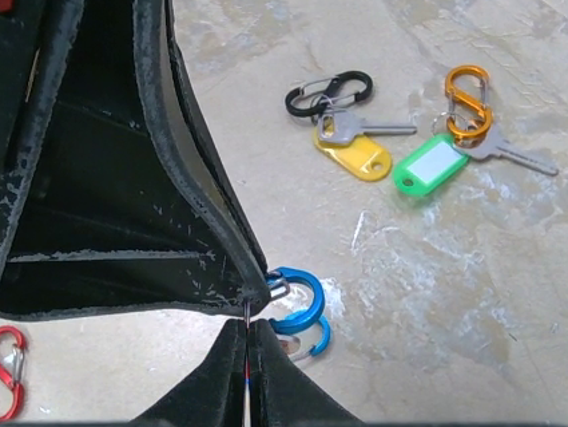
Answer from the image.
If a photographer sorted just the black clip at x=329, y=98 and the blue clip at x=300, y=320 into near and far layers, would the black clip at x=329, y=98 go in the foreground or the background? Answer in JSON.
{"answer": "the background"}
To get the green-tagged key at x=436, y=159 sliding away from the blue clip at x=300, y=320, which side of it do I hit, right or left, camera view? Answer in JSON.
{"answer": "left"}
After rotating the picture half a turn, is the orange clip at x=457, y=95 on the right or left of the blue clip at x=300, y=320? Answer in JSON.
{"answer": "left"}
Is the left half of the image free of the green-tagged key at x=436, y=159? Answer in JSON.
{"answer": "yes"}
Would a line sliding down from the top of the photo reach the blue clip at x=300, y=320 before the orange clip at x=457, y=95? Answer in JSON.
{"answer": "no"}
If a sensor reports each object's distance from the lens in meters, which reading would be lower, the blue clip at x=300, y=320 or the black clip at x=329, y=98? Answer in JSON.
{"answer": "the blue clip"}
